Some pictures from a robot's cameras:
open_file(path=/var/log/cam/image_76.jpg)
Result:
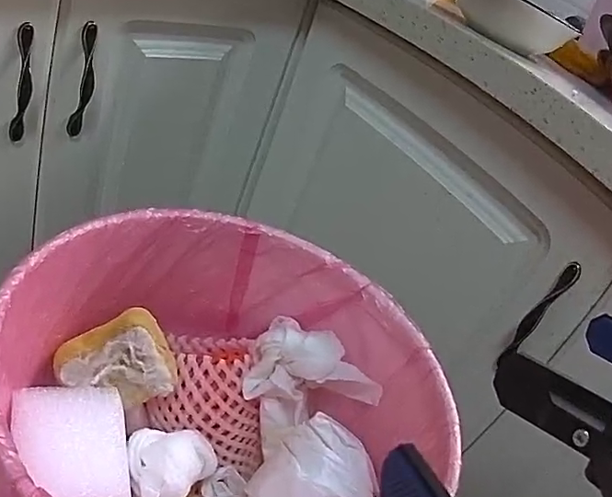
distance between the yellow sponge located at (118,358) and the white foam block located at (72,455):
6.3 cm
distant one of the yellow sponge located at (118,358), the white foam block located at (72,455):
the yellow sponge
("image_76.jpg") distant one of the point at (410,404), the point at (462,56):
the point at (462,56)
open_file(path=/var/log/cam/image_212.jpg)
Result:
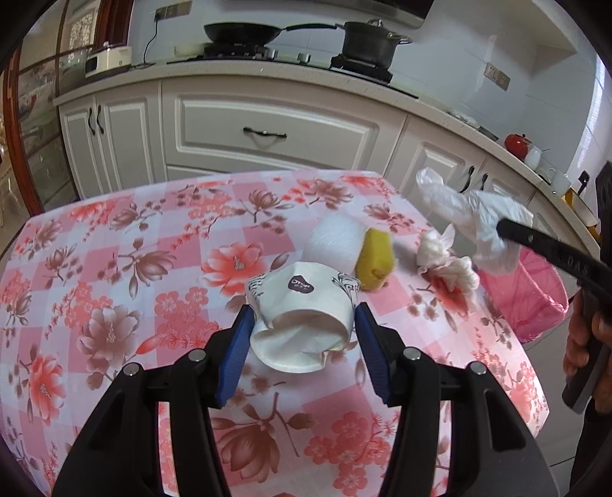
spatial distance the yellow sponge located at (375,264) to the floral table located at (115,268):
30.0 cm
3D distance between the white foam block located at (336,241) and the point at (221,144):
60.9 cm
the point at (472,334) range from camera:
24.6 cm
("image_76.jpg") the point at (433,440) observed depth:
27.9 cm
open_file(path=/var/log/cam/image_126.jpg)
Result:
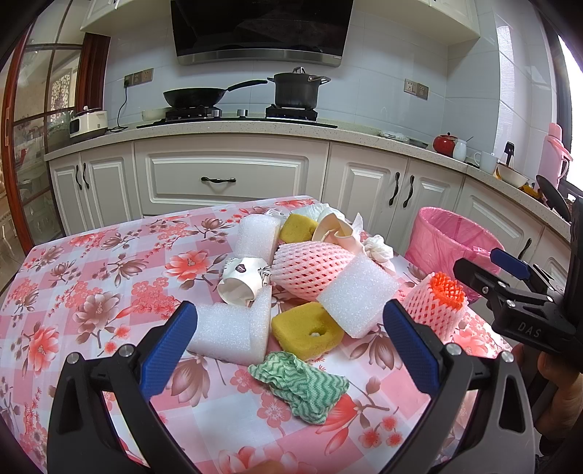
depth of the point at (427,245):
37.2 cm
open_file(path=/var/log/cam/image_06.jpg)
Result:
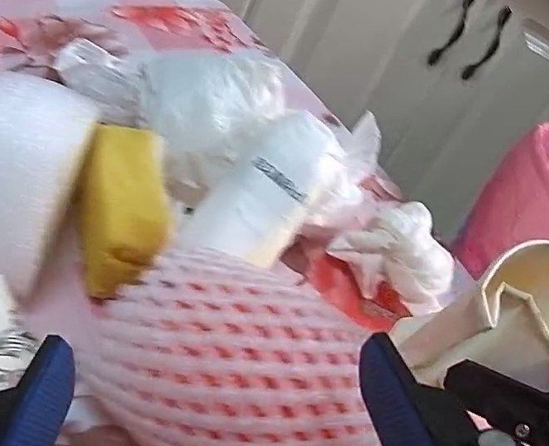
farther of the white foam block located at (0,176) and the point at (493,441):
the white foam block located at (0,176)
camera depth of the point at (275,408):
14.9 cm
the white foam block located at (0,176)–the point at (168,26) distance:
27.7 cm
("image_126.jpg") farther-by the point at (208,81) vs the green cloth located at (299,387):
85.2 cm
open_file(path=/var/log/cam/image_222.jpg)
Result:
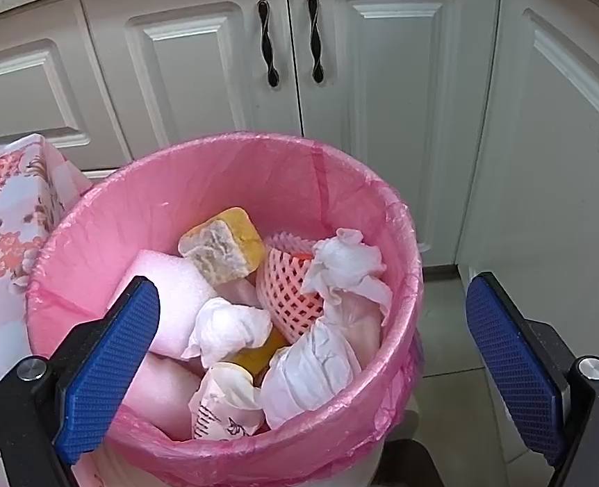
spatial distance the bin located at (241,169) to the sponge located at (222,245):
6.2 cm
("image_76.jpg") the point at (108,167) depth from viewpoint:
63.0 cm
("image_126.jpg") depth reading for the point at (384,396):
17.1 cm
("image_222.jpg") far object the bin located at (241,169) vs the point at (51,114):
the point at (51,114)
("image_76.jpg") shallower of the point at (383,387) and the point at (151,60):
the point at (383,387)
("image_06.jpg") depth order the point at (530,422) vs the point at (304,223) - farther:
the point at (304,223)
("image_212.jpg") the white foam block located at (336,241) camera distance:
22.2 cm
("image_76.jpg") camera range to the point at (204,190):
75.4 cm
